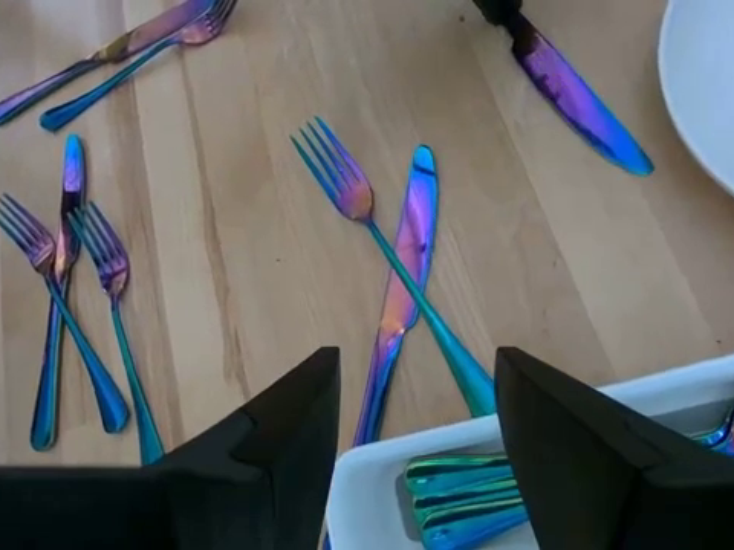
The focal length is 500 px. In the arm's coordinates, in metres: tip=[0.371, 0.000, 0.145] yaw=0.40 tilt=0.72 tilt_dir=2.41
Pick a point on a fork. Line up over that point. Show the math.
Fork: pixel (90, 226)
Where the gripper would land: (501, 395)
Error right in the picture ≈ -0.278 m
Error up in the picture ≈ 0.122 m
Picture right, in the arm's axes = (cos(yaw), sin(yaw)) = (cos(0.40), sin(0.40)) = (0.921, 0.389)
Picture up, in the arm's axes = (-sin(yaw), cos(yaw)) = (-0.389, 0.921)
Move = error right · picture right + error up · picture up = -0.278 · (0.921, 0.389) + 0.122 · (-0.389, 0.921) = (-0.303, 0.004) m
Goal = tip + move = (0.371, 0.000) + (-0.303, 0.004) = (0.068, 0.004) m
Length of the move = √((-0.303)² + 0.004²) = 0.303 m
Lined up already (within 0.02 m)? 0.303 ≥ 0.02, so no
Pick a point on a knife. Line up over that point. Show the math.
Knife: pixel (577, 104)
Where the gripper would land: (501, 395)
Error right in the picture ≈ 0.050 m
Error up in the picture ≈ 0.152 m
Picture right, in the arm's axes = (cos(yaw), sin(yaw)) = (cos(0.40), sin(0.40)) = (0.921, 0.389)
Picture up, in the arm's axes = (-sin(yaw), cos(yaw)) = (-0.389, 0.921)
Move = error right · picture right + error up · picture up = 0.050 · (0.921, 0.389) + 0.152 · (-0.389, 0.921) = (-0.013, 0.159) m
Goal = tip + move = (0.371, 0.000) + (-0.013, 0.159) = (0.358, 0.159) m
Length of the move = √((-0.013)² + 0.159²) = 0.160 m
Lined up already (within 0.02 m)? 0.160 ≥ 0.02, so no
